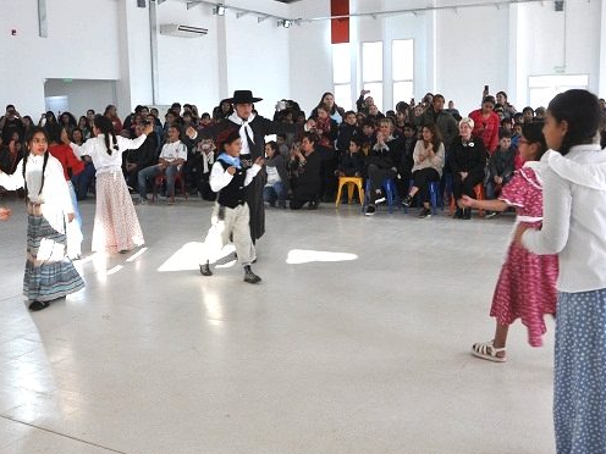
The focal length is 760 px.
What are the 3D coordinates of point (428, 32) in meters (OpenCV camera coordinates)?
(2.92, -4.56, 17.99)

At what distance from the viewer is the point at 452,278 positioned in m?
5.93

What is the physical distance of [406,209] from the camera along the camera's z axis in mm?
9726

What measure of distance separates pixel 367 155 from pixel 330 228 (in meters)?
1.73

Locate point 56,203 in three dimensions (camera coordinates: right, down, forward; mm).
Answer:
(-1720, -167, 5241)

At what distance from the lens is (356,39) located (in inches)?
760

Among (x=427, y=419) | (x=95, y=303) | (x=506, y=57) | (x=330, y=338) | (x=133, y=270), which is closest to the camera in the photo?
(x=427, y=419)

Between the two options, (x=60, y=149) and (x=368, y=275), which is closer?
(x=368, y=275)

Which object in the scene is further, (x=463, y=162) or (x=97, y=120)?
(x=463, y=162)

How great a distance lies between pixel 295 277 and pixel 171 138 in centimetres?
597

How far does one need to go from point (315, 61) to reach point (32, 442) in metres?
17.9

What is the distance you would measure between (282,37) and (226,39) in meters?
2.94

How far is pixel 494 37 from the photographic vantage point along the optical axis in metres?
17.4

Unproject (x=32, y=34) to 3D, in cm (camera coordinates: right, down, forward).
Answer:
(-472, -336, 1310)

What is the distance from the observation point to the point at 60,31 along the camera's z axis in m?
13.6

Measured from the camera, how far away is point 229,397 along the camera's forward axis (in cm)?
358

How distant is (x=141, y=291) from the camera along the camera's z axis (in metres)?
5.73

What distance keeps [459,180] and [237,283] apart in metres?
4.10

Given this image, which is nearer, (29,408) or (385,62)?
(29,408)

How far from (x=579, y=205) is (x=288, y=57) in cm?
1878

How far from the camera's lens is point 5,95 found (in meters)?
12.7

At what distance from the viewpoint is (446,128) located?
1023 centimetres

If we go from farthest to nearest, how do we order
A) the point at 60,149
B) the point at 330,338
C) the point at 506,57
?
1. the point at 506,57
2. the point at 60,149
3. the point at 330,338
